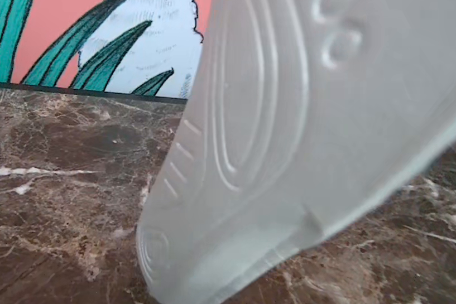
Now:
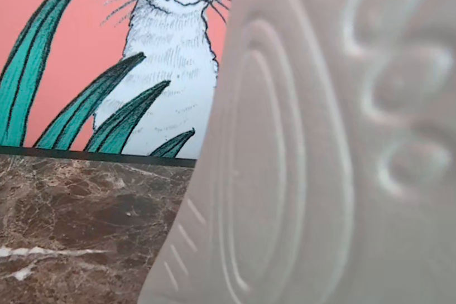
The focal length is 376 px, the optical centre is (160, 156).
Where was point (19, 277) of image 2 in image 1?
[20, 192]
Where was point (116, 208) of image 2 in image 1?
[103, 137]
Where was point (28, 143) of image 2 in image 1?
[15, 79]
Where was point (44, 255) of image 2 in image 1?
[41, 174]
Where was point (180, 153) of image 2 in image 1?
[160, 92]
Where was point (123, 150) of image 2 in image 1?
[106, 87]
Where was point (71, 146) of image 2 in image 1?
[57, 83]
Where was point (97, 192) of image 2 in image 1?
[85, 123]
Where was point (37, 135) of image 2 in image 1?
[24, 71]
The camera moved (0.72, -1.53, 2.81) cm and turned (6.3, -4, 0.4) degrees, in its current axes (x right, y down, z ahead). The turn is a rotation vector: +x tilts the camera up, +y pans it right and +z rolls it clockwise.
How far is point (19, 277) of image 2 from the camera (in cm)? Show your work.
In image 1: (20, 192)
Lens distortion: small, but non-square pixels can throw off triangulation
Depth by eye ≈ 20.6 cm
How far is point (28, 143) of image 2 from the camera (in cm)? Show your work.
In image 1: (15, 79)
Lens distortion: small, but non-square pixels can throw off triangulation
Depth by eye ≈ 31.7 cm
